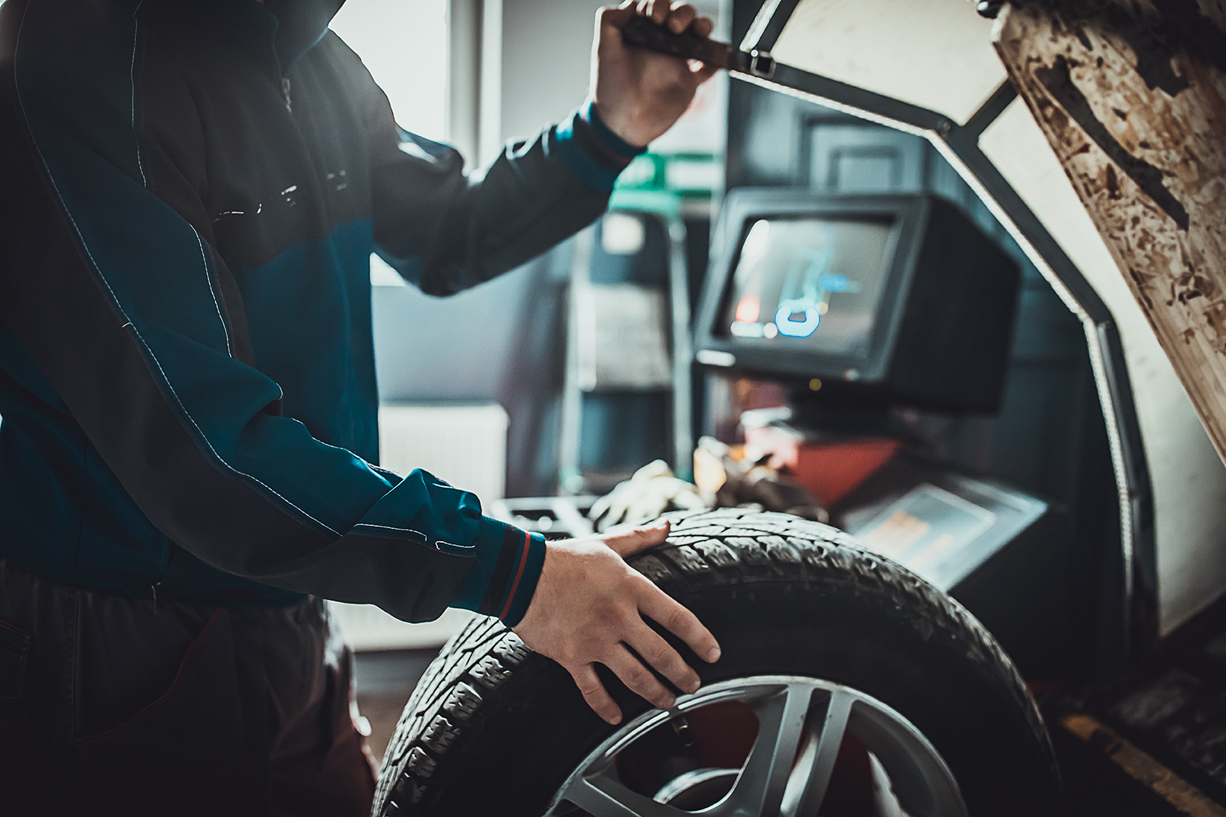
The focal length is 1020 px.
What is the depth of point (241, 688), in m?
1.090
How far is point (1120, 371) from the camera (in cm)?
126.8
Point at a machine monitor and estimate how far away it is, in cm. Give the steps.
Location: (860, 297)
Edge pixels: (708, 273), (1012, 327)
Span in pixels = sqrt((1012 - 708)^2 + (327 - 273)^2) = 309 px
Real span: about 53.4 cm
Distance from the camera = focal length * real span / span in pixels = 1020 * 53.4 / 309 = 176.3 cm
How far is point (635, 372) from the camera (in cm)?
246.6
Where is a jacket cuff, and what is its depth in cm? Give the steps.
Location: (503, 571)
Edge pixels: (489, 615), (515, 527)
Span in pixels = sqrt((515 - 489)^2 + (615 - 527)^2) = 92 px
Real span: about 7.9 cm
Distance from the camera = focal length * real span / span in pixels = 1020 * 7.9 / 92 = 87.6 cm
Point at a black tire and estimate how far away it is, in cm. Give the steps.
Location: (761, 627)
Edge pixels: (403, 715), (997, 647)
Span in pixels = sqrt((997 - 403)^2 + (715 - 647)^2) = 598 px
Real span: about 57.9 cm
Distance from the camera = focal length * real span / span in pixels = 1020 * 57.9 / 598 = 98.8 cm
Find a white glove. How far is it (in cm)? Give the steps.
Location: (645, 497)
Edge pixels: (587, 513), (692, 485)
Span in pixels = sqrt((692 - 587)^2 + (513 - 485)^2) = 109 px
Real span: about 17.2 cm
Distance from the camera = focal length * real span / span in pixels = 1020 * 17.2 / 109 = 161.0 cm
